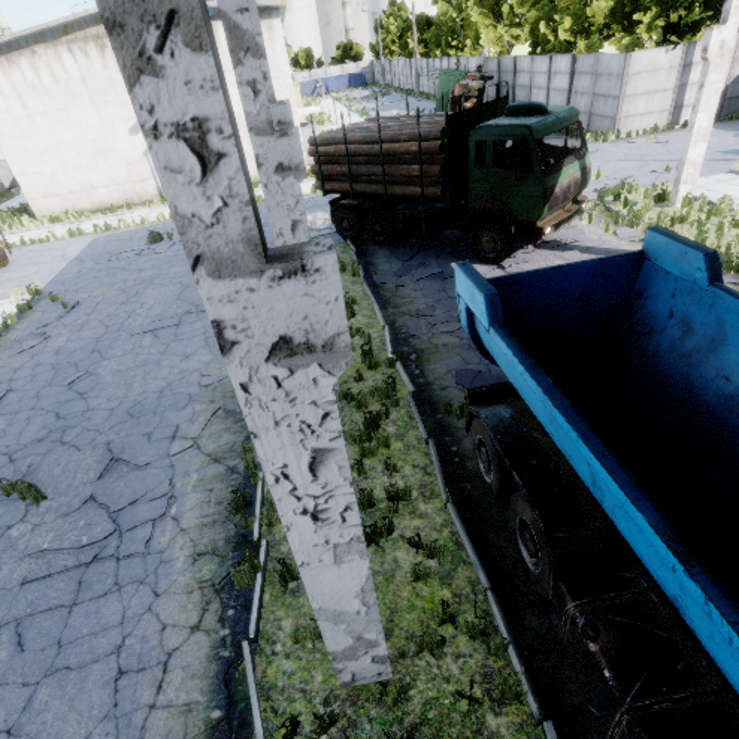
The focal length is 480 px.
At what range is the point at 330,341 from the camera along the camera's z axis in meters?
2.86

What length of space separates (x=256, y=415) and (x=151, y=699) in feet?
15.0

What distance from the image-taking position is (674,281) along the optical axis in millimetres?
6388

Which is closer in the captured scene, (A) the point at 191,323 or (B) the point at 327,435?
(B) the point at 327,435

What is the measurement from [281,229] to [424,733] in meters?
7.49

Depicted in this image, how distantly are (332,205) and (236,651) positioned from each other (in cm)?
1578

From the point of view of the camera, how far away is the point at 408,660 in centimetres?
531

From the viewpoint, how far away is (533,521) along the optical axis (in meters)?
5.41

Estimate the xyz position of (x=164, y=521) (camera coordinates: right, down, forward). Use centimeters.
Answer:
(-337, 252, 760)

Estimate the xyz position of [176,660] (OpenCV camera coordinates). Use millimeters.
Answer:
(-2402, 3632, 5610)

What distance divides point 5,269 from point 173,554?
21.0 metres

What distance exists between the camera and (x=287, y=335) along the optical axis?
2797 mm

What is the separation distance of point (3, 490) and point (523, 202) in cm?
1352

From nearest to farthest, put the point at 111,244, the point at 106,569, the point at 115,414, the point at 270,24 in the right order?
the point at 106,569 → the point at 115,414 → the point at 111,244 → the point at 270,24

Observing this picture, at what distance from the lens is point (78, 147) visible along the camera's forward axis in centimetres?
2755

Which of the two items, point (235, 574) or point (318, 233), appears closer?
point (235, 574)

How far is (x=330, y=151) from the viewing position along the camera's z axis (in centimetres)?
1663

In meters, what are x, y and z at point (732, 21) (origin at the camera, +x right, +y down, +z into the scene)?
(10.09, -9.60, 14.41)

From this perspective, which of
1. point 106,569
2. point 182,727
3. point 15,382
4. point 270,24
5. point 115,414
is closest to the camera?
point 182,727

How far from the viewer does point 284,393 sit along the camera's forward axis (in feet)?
9.84

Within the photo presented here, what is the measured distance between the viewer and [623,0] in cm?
2866

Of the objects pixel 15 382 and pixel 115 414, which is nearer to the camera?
pixel 115 414

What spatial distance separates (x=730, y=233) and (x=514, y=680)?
15.1 meters
